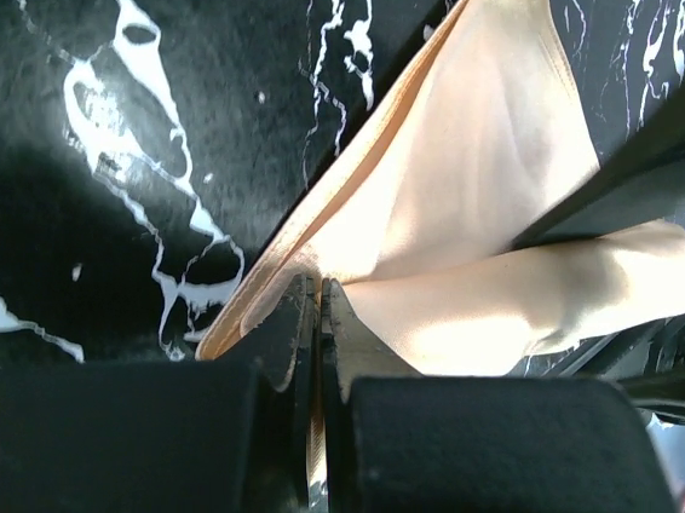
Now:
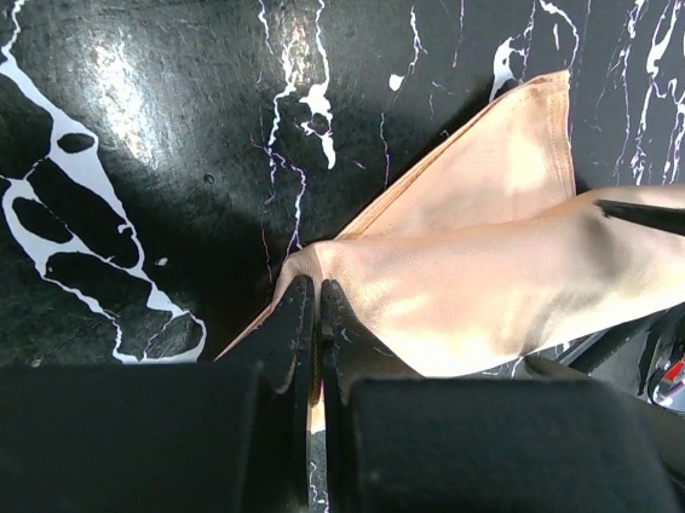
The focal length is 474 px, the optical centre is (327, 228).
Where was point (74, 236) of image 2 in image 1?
[127, 132]
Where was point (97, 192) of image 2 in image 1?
[154, 92]
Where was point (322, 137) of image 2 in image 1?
[362, 76]
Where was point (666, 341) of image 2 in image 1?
[667, 353]
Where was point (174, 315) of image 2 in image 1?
[215, 238]
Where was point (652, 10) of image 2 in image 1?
[645, 11]
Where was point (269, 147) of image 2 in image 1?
[314, 76]
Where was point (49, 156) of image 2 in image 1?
[112, 44]
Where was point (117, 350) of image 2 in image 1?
[157, 270]
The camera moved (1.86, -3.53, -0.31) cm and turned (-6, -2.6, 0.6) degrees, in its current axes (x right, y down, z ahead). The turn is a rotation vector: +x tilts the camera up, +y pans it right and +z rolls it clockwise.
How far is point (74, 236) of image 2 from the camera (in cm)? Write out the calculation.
In image 1: (127, 132)
Lens distortion: small
Corrected for the turn = (127, 132) rotated by (6, 2.6, -0.6) degrees = (146, 83)
Shift in y = 83 - 236 = -153 px
Pixels from centre = 83 - 228 = -145 px
Depth = (focal length · move down - pixels from centre · move ahead) / shift = (474 · (-3.53) - (-145) · (-0.31)) / (-153) = (-1673.22 - 44.95) / (-153) = -1718.17 / (-153) = 11.2 cm
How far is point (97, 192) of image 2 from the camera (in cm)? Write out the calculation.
In image 1: (154, 92)
Lens distortion: small
Corrected for the turn = (154, 92) rotated by (6, 2.6, -0.6) degrees = (171, 41)
Shift in y = 41 - 192 = -151 px
Pixels from centre = 41 - 228 = -187 px
Depth = (focal length · move down - pixels from centre · move ahead) / shift = (474 · (-3.53) - (-187) · (-0.31)) / (-151) = (-1673.22 - 57.97) / (-151) = -1731.19 / (-151) = 11.5 cm
